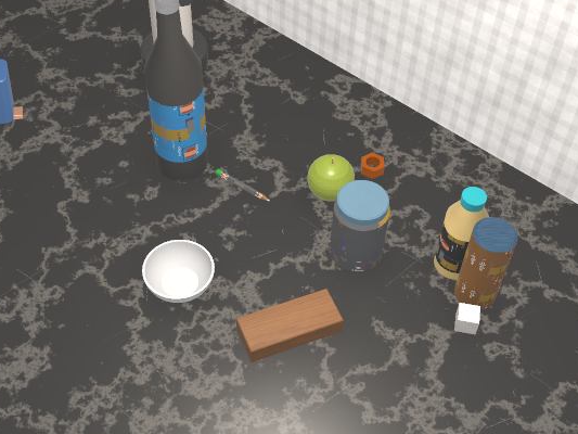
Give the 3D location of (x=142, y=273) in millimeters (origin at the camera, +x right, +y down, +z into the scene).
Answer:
(-189, 74, 1134)

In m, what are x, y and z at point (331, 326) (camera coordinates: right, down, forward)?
(0.053, 0.136, 1.109)

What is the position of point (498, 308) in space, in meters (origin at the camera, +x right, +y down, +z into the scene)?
(0.270, 0.119, 1.161)

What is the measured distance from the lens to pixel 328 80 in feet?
4.655

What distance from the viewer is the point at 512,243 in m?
1.060

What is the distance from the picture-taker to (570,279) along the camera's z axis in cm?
119.3

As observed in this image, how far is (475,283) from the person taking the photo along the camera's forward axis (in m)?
1.112

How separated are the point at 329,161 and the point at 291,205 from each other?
0.085 meters

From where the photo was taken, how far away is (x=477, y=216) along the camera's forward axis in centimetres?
110.1

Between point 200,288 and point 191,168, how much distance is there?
7.77 inches

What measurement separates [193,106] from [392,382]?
0.440 metres

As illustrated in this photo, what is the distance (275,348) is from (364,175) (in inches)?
12.77

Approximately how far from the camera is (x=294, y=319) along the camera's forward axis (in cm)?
110.9

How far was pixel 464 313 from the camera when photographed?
3.688 ft

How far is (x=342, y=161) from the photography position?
1.234m

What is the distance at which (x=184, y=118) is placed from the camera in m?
1.185
